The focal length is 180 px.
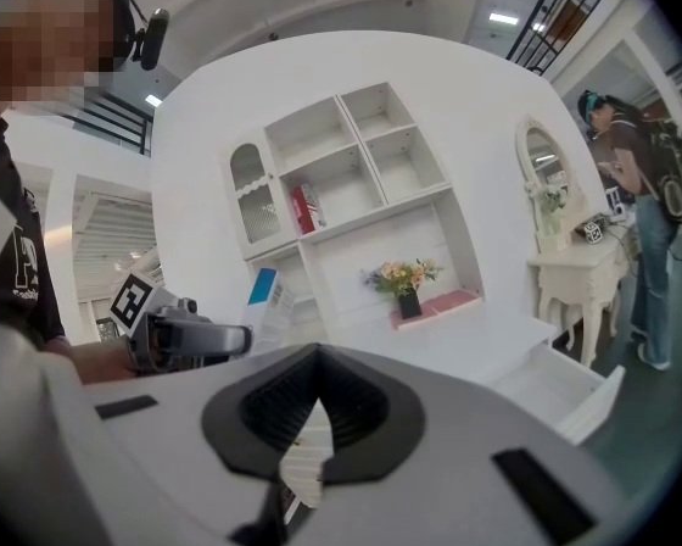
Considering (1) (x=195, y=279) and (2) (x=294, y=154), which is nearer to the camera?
(2) (x=294, y=154)

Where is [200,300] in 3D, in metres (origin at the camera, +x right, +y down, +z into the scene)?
(-1.035, 0.223, 1.149)

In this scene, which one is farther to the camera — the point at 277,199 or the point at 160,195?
the point at 160,195

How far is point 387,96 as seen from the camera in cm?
71.6

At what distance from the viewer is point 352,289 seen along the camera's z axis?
3.291 feet

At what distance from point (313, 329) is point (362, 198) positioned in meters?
0.795

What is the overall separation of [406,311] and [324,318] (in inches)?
14.41

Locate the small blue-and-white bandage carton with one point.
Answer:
(263,288)

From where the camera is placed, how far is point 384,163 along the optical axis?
2.992 ft

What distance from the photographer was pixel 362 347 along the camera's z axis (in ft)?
2.423

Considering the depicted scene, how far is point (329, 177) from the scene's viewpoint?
36.53 inches

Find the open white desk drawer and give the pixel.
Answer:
(557, 384)

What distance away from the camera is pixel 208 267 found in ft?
3.645

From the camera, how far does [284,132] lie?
32.14 inches

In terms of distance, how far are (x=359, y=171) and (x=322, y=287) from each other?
65.9 centimetres

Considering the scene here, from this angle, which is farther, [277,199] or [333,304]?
[333,304]

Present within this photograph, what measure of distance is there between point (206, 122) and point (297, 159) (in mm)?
1044

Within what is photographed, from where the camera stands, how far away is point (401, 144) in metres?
0.789

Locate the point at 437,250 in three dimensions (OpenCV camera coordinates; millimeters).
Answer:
(520, -114, 929)
